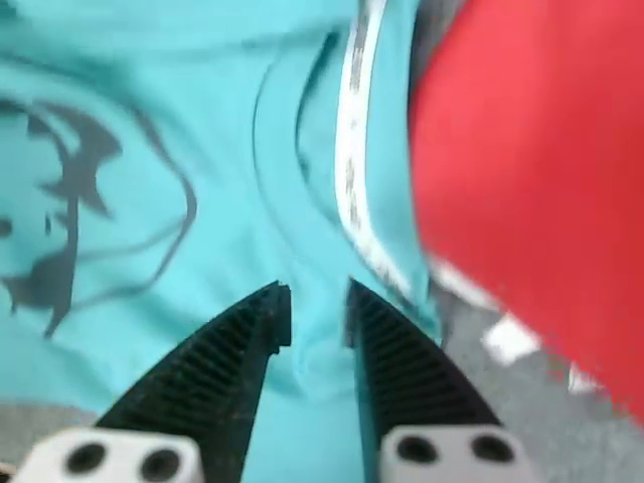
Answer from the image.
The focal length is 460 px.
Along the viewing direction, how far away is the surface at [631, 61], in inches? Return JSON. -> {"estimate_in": 5.4}
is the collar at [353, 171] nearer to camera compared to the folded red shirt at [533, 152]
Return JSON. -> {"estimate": false}
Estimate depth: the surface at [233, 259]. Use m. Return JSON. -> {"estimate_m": 0.203}
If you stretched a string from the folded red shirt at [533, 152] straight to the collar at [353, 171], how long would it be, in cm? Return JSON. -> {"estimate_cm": 6.1}
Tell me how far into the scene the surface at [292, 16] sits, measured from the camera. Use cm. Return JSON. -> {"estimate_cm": 15.7}
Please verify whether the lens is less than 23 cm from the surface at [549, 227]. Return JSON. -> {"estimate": true}
